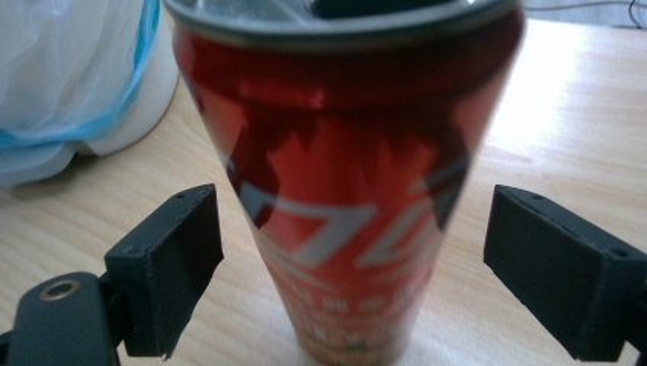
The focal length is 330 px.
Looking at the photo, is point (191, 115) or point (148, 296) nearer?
point (148, 296)

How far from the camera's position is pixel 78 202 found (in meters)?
0.221

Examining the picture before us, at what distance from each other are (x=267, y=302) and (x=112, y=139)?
0.560 feet

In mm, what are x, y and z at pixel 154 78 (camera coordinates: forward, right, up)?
(257, -131, 81)

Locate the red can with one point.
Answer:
[347,176]

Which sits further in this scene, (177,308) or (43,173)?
(43,173)

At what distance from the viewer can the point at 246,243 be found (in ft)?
0.623

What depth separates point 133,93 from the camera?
0.226m

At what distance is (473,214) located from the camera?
0.191m

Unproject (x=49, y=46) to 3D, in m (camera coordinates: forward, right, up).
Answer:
(0.183, -0.152, 0.076)

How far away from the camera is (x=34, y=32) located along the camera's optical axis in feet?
0.578

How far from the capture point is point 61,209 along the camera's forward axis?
21.7cm

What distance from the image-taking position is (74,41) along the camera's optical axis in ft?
0.621

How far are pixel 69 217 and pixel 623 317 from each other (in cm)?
26.7

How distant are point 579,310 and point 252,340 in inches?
5.19

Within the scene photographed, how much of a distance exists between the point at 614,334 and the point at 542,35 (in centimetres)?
34.0

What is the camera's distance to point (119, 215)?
210 mm

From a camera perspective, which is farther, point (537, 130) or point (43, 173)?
point (537, 130)
